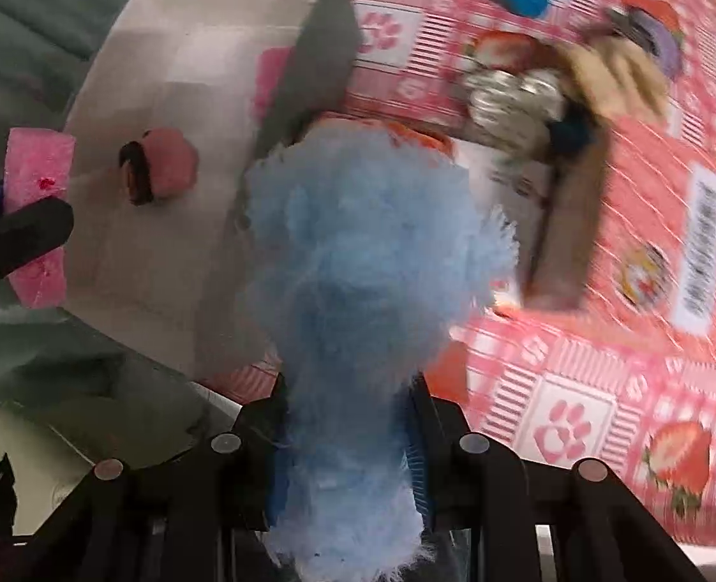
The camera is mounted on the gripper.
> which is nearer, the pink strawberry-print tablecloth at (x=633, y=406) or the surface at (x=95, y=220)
pink strawberry-print tablecloth at (x=633, y=406)
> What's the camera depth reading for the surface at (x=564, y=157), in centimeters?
19.6
